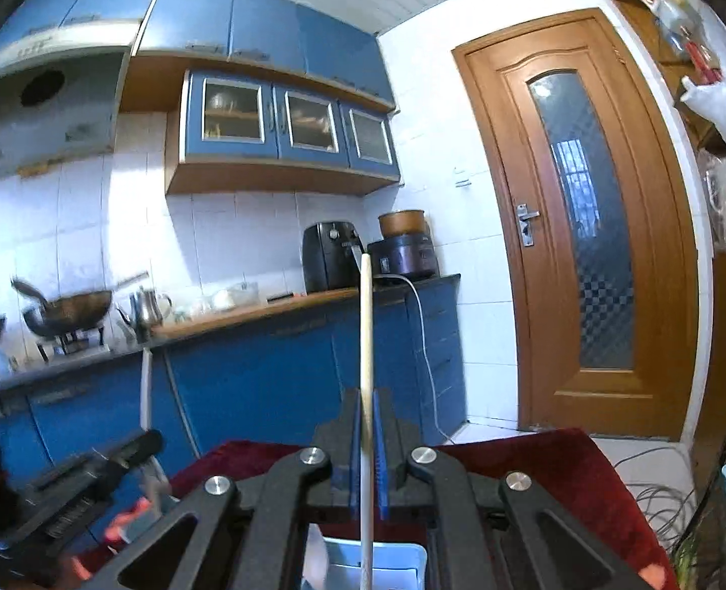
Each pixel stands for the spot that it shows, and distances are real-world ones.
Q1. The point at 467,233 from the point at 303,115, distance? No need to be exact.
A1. ~90 cm

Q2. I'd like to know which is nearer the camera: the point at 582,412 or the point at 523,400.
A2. The point at 582,412

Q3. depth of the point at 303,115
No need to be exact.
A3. ~114 cm

